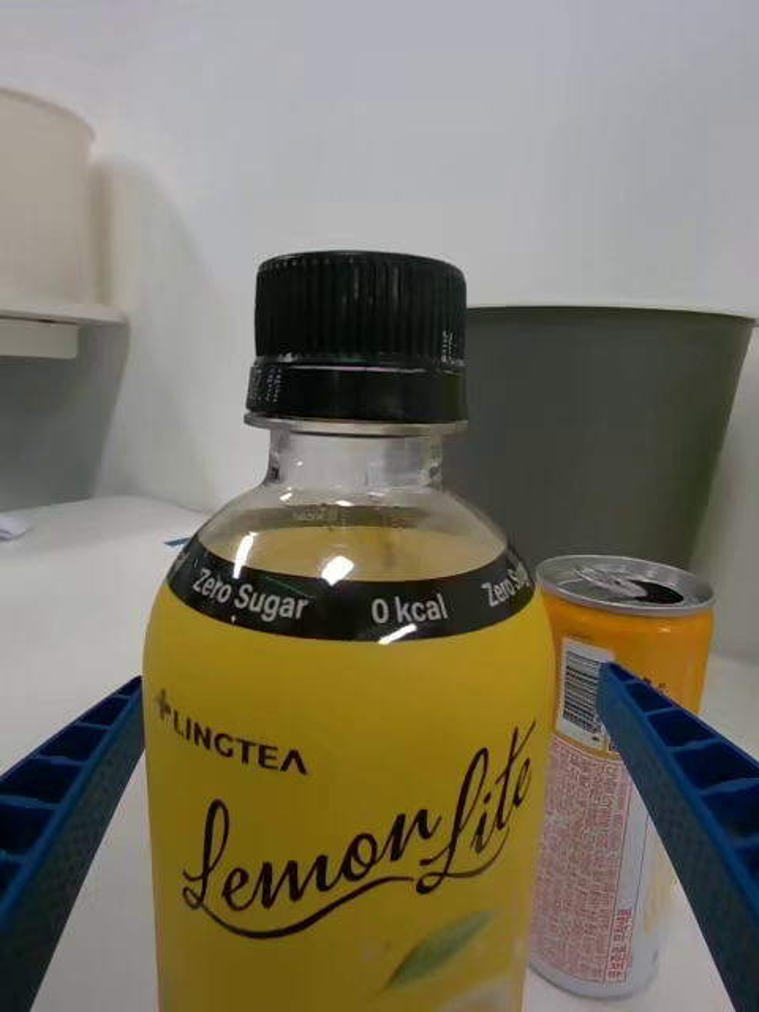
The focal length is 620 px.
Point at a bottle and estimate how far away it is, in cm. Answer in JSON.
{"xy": [348, 715], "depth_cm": 6.8}
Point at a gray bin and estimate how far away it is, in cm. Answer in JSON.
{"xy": [560, 430], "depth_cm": 31.6}
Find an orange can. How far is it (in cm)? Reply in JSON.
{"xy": [601, 891], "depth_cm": 18.4}
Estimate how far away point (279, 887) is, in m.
0.07
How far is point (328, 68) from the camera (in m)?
0.56
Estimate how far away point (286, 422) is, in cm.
8.2
